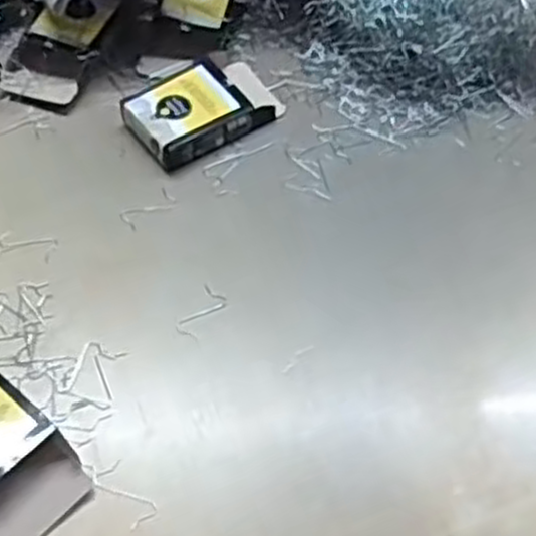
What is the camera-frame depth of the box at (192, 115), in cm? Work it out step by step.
Edges: (134, 138), (258, 77)
Actual size parallel to the image plane ≈ 9.3 cm
Size in the image = √((258 − 134)² + (138 − 77)²) = 138 px
Focal length ≈ 780 px
Depth = focal length × actual size ÷ size in the image = 780 × 9.3 ÷ 138 = 52.6 cm
